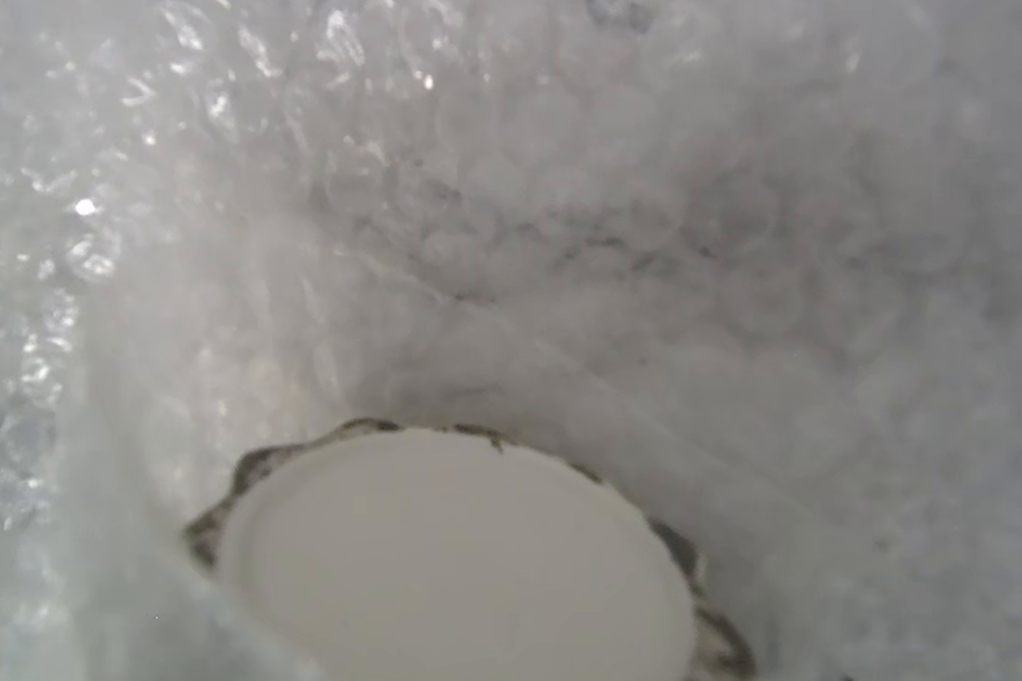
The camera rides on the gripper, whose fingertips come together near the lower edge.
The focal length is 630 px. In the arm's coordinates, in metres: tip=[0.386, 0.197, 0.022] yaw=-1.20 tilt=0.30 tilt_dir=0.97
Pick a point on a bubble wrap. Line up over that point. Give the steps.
Bubble wrap: pixel (848, 108)
Spot straight below the gripper: (479, 617)
Gap right in the picture ≈ 0.048 m
Gap up in the picture ≈ 0.078 m
Picture right, in the arm's axes = (cos(yaw), sin(yaw)) = (cos(-1.20), sin(-1.20)) = (0.362, -0.932)
Picture up, in the arm's axes = (-sin(yaw), cos(yaw)) = (0.932, 0.362)
Move = gap right × picture right + gap up × picture up = 0.048 × (0.362, -0.932) + 0.078 × (0.932, 0.362) = (0.090, -0.017) m
Goal = tip + move = (0.386, 0.197) + (0.090, -0.017) = (0.476, 0.180) m
Length of the move = √(0.090² + (-0.017)²) = 0.092 m
Lined up already (within 0.02 m)? 0.092 ≥ 0.02, so no
